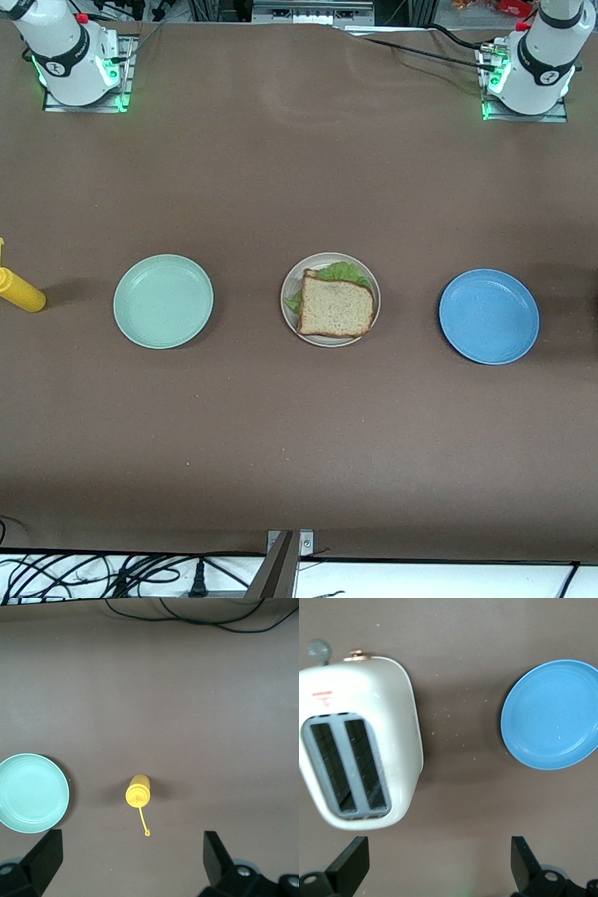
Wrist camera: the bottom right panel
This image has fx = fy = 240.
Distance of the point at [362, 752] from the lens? I'd say 33.0cm.
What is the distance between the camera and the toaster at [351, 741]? Roughly 30.4cm.
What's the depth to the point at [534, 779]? Looks like 49.0cm.
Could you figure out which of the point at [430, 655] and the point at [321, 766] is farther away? The point at [430, 655] is the more distant one.
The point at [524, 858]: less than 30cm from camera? Yes.
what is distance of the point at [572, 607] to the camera That's 37.3cm.
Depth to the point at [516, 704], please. That's 42.5cm.
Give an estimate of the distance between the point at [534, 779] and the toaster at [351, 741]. About 35.8cm, straight-line.
